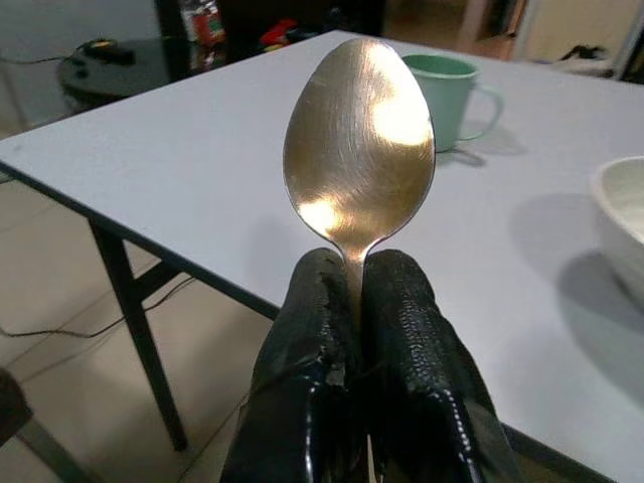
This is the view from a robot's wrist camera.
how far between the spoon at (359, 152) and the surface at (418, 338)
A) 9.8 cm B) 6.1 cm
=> B)
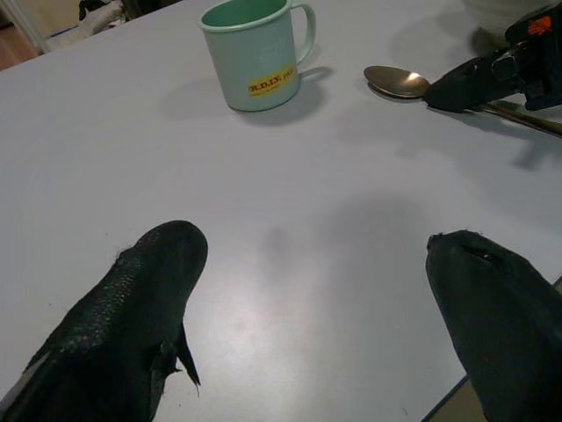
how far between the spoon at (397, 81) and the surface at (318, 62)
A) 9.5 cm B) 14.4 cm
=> A)
